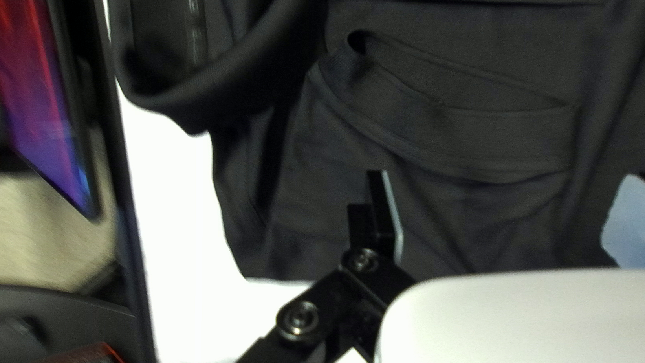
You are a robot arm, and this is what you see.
distant one of the surface at x=27, y=264, the surface at x=294, y=266: surface at x=27, y=264
range to the sleeve cuff at x=464, y=150 (mm): 250
the surface at x=563, y=356 distance to camera (mm): 64
farther one between the surface at x=214, y=69 and the screen at x=32, y=82: screen at x=32, y=82
the surface at x=56, y=136 z-depth (mm): 329
the surface at x=548, y=139 z-depth (mm): 234
the screen at x=32, y=82 distance from the sleeve cuff at x=464, y=150 (mm): 340
lens-to-surface at x=236, y=116 distance (mm): 256
